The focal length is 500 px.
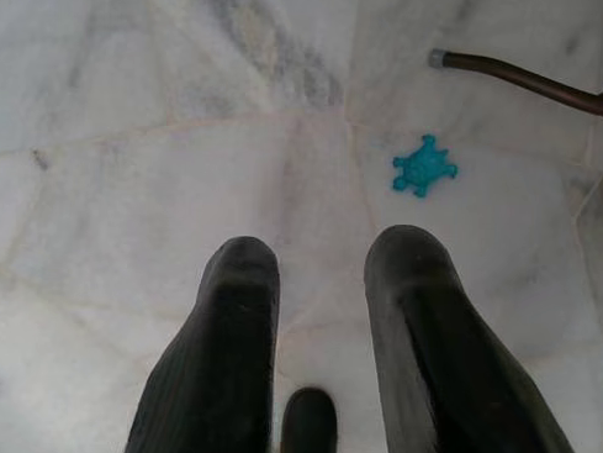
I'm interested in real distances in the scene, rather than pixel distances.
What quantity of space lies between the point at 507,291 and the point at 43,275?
620 millimetres

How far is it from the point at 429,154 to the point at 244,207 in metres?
0.264

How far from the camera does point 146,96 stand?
27.40 inches

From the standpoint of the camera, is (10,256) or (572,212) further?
(572,212)

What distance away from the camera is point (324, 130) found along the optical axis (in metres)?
0.708

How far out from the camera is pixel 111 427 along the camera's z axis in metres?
0.635

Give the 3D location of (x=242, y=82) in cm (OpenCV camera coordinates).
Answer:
(-8.3, -20.2, 70.9)

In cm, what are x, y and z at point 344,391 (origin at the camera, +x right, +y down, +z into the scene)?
(5.6, 21.5, 66.2)

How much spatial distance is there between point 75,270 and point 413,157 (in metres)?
0.478

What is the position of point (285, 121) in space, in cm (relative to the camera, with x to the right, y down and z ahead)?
(-2.3, -14.5, 70.5)

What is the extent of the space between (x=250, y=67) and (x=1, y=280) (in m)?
0.438

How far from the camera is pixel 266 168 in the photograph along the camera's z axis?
694mm

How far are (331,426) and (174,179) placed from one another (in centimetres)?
37.8

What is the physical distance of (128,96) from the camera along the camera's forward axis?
27.33 inches

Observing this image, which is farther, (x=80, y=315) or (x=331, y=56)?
(x=331, y=56)

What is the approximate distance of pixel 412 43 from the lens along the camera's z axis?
744 millimetres

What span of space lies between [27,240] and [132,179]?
0.157m

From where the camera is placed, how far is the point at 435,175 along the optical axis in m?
0.703

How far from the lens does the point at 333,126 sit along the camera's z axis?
27.96 inches

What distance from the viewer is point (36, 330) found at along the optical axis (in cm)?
64.4
